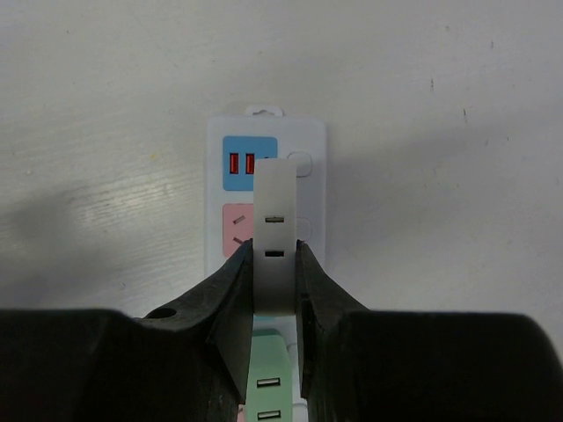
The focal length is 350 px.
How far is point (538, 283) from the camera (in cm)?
29.0
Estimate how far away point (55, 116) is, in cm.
22.3
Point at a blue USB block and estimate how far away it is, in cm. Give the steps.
Position in the image: (241, 149)
Endpoints: (250, 136), (250, 190)
Span in the image = 190 - 136 = 54 px
True span ≈ 3.3 cm
Distance = focal length · true span / span in the image = 350 · 3.3 / 54 = 21.4 cm
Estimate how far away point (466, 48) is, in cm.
26.9
